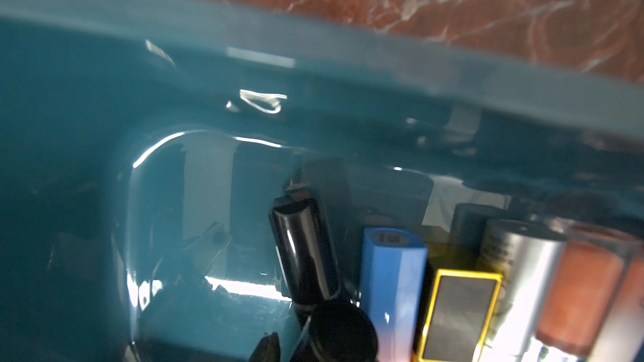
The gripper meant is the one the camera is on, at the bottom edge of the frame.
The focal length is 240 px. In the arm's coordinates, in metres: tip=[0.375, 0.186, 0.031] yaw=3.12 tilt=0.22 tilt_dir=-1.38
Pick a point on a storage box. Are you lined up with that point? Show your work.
Storage box: at (84, 139)
Going straight down, the gripper lands at: (313, 346)
Error right in the image ~ -0.073 m
Error up in the image ~ 0.072 m
Image right, in the arm's axes = (cos(yaw), sin(yaw)) = (cos(3.12), sin(3.12)) = (-1.000, 0.022)
Image up, in the arm's axes = (-sin(yaw), cos(yaw)) = (-0.022, -1.000)
Move = error right * image right + error up * image up = -0.073 * (-1.000, 0.022) + 0.072 * (-0.022, -1.000) = (0.071, -0.074) m
New position = tip + move = (0.375, 0.186) + (0.071, -0.074) = (0.446, 0.112) m
Distance to move = sqrt(0.071**2 + (-0.074)**2) = 0.103 m
Lined up (within 0.02 m)? 0.103 >= 0.02, so no
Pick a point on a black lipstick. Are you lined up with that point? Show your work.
Black lipstick: at (342, 335)
Going straight down, the gripper lands at: (313, 346)
Error right in the image ~ 0.010 m
Error up in the image ~ 0.023 m
Image right, in the arm's axes = (cos(yaw), sin(yaw)) = (cos(3.12), sin(3.12)) = (-1.000, 0.022)
Image up, in the arm's axes = (-sin(yaw), cos(yaw)) = (-0.022, -1.000)
Move = error right * image right + error up * image up = 0.010 * (-1.000, 0.022) + 0.023 * (-0.022, -1.000) = (-0.011, -0.023) m
New position = tip + move = (0.375, 0.186) + (-0.011, -0.023) = (0.364, 0.163) m
Distance to move = sqrt((-0.011)**2 + (-0.023)**2) = 0.025 m
Lined up (within 0.02 m)? 0.025 >= 0.02, so no
